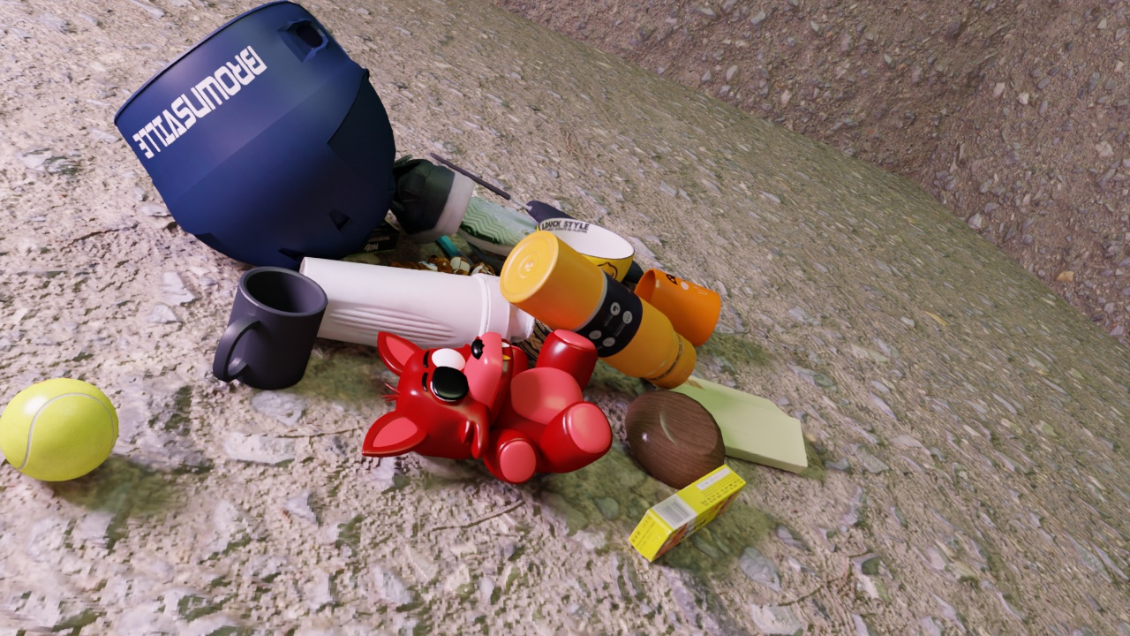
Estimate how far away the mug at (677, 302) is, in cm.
108.8
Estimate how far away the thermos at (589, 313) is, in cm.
81.5
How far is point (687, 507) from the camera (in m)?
0.73
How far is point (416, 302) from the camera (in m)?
0.74
